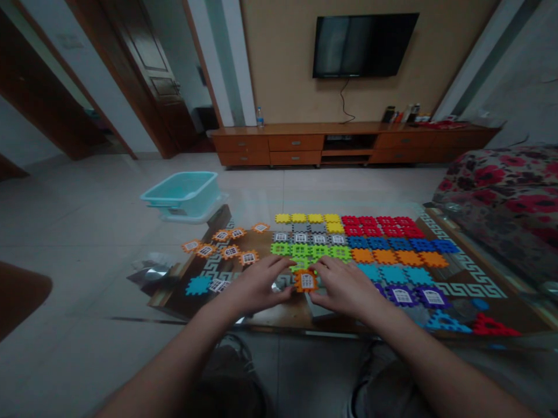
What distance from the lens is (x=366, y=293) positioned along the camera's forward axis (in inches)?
10.76

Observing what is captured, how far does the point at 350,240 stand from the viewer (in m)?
0.524

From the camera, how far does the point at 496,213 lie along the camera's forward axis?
0.804m

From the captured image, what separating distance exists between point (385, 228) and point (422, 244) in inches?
4.19

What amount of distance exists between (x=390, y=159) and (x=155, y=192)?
6.538 feet

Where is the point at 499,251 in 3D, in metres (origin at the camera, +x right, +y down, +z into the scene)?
(1.068, 0.271, 0.836)

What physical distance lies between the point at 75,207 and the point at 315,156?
228.0 centimetres

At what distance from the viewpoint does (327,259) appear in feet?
1.138

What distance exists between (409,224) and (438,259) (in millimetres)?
165

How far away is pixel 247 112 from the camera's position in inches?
70.51

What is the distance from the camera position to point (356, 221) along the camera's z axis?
601 millimetres

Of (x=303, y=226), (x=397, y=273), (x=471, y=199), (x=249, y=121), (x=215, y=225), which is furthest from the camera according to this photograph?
(x=249, y=121)

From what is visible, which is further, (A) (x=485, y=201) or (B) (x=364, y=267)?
(A) (x=485, y=201)

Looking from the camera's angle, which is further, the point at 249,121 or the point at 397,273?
the point at 249,121

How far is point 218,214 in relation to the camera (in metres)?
0.800

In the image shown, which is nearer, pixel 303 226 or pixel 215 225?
pixel 303 226

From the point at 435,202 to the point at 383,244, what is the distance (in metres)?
1.010

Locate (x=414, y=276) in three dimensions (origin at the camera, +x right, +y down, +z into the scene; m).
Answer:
(0.322, 0.212, 0.418)

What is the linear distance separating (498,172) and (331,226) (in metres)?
0.953

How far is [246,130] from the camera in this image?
1968mm

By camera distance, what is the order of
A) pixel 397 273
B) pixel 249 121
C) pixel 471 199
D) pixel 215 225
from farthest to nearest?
pixel 249 121, pixel 471 199, pixel 215 225, pixel 397 273

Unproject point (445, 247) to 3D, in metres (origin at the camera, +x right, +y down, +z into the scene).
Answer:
(0.463, 0.140, 0.484)

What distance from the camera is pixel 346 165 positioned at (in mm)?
1936
